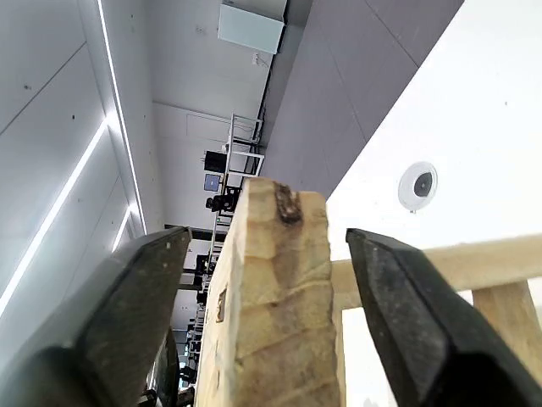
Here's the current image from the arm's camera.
1. How much distance separates the camera from the small round disc at pixel (417, 185), in cm?
30cm.
2. How much distance separates the camera from the crossbar at pixel (474, 259), in cm?
11cm.
3. How much distance separates the camera from pixel (306, 350), in cm?
6cm.
4. How much distance separates the camera from pixel (275, 232), in cm?
7cm.
5. How much distance separates the camera from pixel (287, 298), in cm?
6cm.
6. How much distance separates the camera from pixel (249, 379), in cm?
6cm.
7. The small round disc at pixel (417, 185) to the crossbar at pixel (474, 259), how far, in cm?
21cm.
